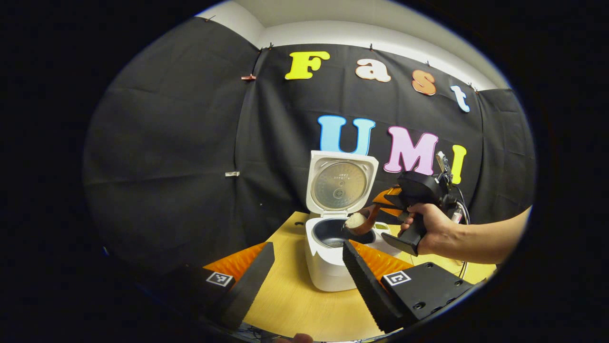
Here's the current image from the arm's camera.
farther from camera (the dark pot at (x=335, y=233) vs the cooker at (x=328, y=267)) = dark pot
Distance (the dark pot at (x=335, y=233), the cooker at (x=328, y=267)) (cm) = 27.3
depth to pixel (x=299, y=246) (cm) = 56.6
pixel (x=191, y=214) depth estimate (cm) = 59.6
pixel (x=299, y=246) ↔ pixel (x=195, y=177) distance (cm) = 62.0
camera range to pixel (x=247, y=183) (cm) = 94.6
pixel (x=316, y=215)/pixel (x=354, y=136) closer to camera = pixel (x=316, y=215)
nearer item, pixel (x=195, y=177) vs pixel (x=283, y=150) = pixel (x=195, y=177)
